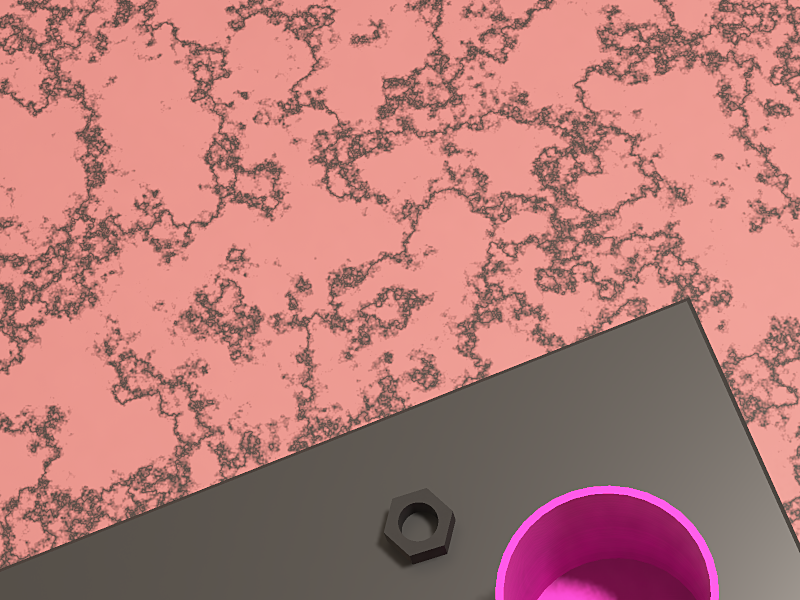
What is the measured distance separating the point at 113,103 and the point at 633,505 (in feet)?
4.07

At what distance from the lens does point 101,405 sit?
2.18 metres

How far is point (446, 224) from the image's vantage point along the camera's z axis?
86.66 inches

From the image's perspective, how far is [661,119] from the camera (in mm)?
2212

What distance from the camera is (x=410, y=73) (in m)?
2.25

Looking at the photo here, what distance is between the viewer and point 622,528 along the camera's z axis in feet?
3.69

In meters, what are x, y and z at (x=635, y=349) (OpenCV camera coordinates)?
(0.099, 0.021, 1.203)

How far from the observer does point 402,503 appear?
1176 mm

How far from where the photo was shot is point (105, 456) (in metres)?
2.17

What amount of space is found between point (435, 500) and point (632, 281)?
1.01m

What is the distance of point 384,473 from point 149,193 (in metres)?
1.07

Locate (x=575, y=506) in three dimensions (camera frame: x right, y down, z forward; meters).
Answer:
(0.067, 0.079, 1.093)

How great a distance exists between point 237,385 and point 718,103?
43.0 centimetres

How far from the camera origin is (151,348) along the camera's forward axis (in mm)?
2192

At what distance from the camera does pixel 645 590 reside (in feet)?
3.81

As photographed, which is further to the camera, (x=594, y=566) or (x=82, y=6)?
(x=82, y=6)

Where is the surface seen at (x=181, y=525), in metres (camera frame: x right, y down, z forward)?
(-0.091, 0.094, 1.198)

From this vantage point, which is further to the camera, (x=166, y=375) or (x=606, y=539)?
(x=166, y=375)

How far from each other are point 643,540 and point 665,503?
0.194ft

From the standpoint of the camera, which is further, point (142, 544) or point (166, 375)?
point (166, 375)

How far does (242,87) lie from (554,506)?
3.996ft
